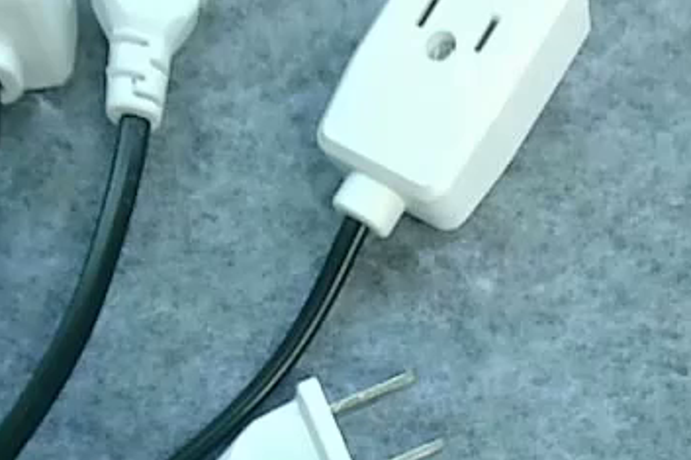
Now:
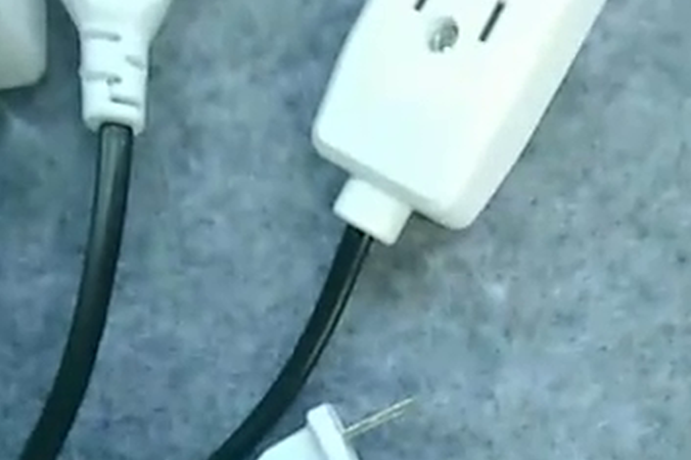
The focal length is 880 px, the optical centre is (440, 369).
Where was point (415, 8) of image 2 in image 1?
[418, 25]
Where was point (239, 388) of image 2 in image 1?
[230, 371]
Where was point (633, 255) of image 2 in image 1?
[610, 264]
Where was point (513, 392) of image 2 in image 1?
[497, 384]
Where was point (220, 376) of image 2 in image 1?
[212, 359]
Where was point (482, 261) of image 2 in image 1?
[470, 262]
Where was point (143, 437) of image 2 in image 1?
[133, 413]
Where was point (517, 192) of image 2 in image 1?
[504, 203]
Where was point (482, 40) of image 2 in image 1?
[477, 50]
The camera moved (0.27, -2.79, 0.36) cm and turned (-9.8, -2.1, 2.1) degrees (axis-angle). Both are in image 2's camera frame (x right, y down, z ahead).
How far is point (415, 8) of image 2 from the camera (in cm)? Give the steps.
In image 1: (418, 25)
Lens distortion: small
With the camera's turn undone = (418, 25) rotated by (9.8, 2.1, -2.1) degrees = (433, -162)
Disparity in y = -162 − 8 = -170 px
Pixels from centre = -162 − 369 = -531 px
Depth = (focal length × move down − pixels from centre × move ahead) / disparity = (880 × (-2.79) − (-531) × 0.36) / (-170) = (-2455.2 − (-191.16)) / (-170) = -2264.04 / (-170) = 13.3 cm
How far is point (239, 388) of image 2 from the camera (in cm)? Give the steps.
In image 1: (230, 371)
Lens distortion: small
With the camera's turn undone = (230, 371) rotated by (9.8, 2.1, -2.1) degrees = (259, 227)
Disparity in y = 227 − 388 = -161 px
Pixels from centre = 227 − 369 = -142 px
Depth = (focal length × move down − pixels from centre × move ahead) / disparity = (880 × (-2.79) − (-142) × 0.36) / (-161) = (-2455.2 − (-51.12)) / (-161) = -2404.08 / (-161) = 14.9 cm
